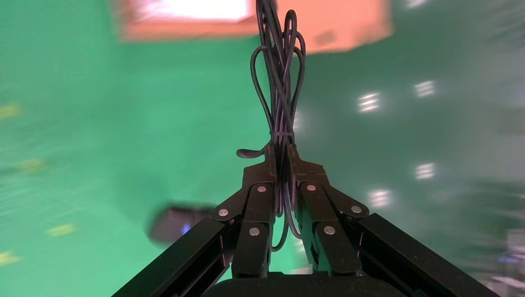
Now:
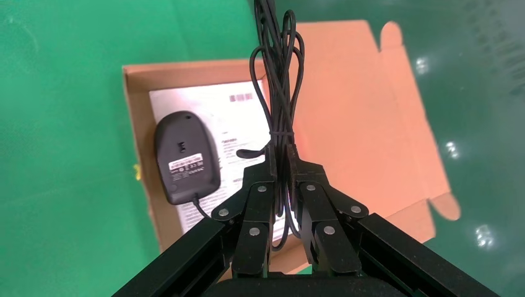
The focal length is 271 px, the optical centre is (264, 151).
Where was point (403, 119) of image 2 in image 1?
out of view
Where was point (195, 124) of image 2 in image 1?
out of view
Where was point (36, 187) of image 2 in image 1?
out of view
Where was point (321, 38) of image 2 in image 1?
out of view
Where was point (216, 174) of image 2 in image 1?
out of view
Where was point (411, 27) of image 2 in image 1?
out of view
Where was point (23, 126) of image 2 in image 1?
out of view
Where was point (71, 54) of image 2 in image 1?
out of view
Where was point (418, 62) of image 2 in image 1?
out of view
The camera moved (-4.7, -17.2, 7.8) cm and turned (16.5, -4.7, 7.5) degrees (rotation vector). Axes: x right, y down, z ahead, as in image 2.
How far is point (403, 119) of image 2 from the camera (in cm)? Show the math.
In image 1: out of view, so can't triangulate
Depth by eye ~ 40.3 cm
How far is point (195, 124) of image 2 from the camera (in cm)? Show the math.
In image 1: out of view, so can't triangulate
Depth by eye ~ 29.2 cm
